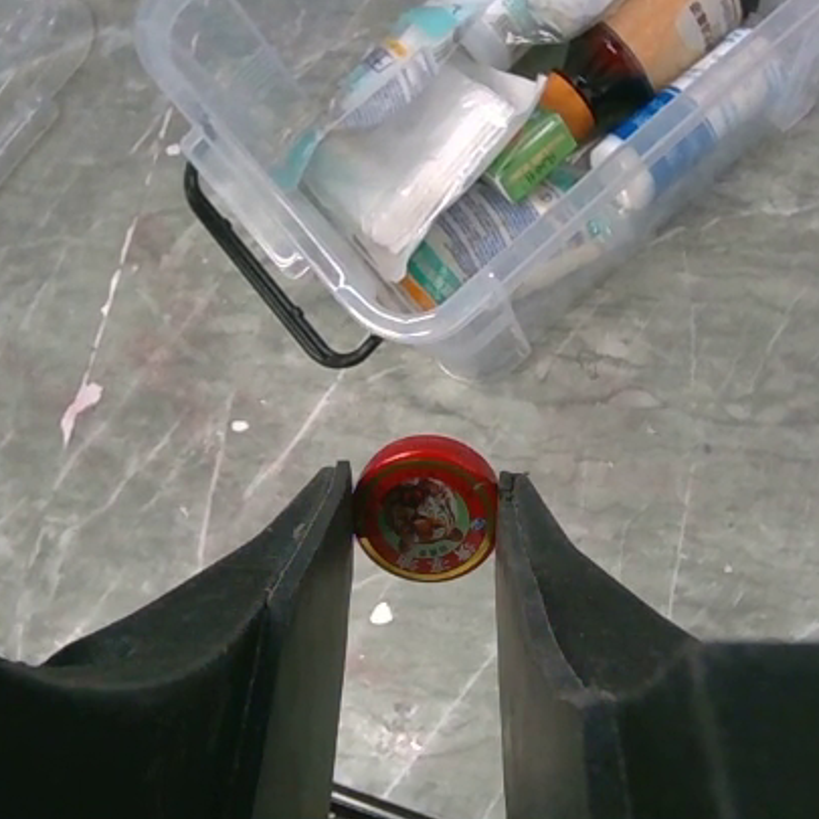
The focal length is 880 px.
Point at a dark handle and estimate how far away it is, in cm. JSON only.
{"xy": [290, 318], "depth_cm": 32.1}
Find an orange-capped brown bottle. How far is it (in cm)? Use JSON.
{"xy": [690, 1], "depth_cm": 34.3}
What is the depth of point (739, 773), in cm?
3.0
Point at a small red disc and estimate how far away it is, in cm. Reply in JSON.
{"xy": [427, 482], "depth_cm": 15.0}
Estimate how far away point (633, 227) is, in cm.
35.3
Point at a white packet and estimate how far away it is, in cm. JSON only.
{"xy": [391, 172], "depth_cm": 35.3}
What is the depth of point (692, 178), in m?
0.35
